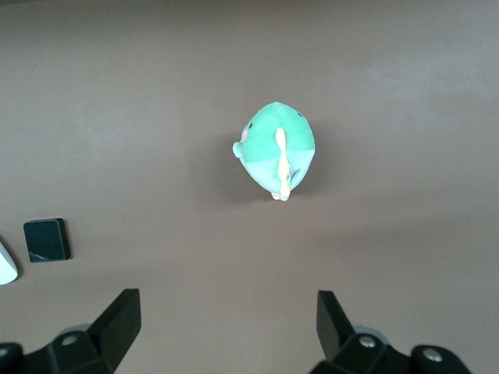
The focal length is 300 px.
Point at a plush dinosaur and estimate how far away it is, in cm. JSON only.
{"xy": [274, 149], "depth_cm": 39.6}
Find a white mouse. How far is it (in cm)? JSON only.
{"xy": [8, 266], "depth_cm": 59.1}
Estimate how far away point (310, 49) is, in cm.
54.5
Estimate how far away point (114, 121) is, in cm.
56.8
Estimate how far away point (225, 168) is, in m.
0.576
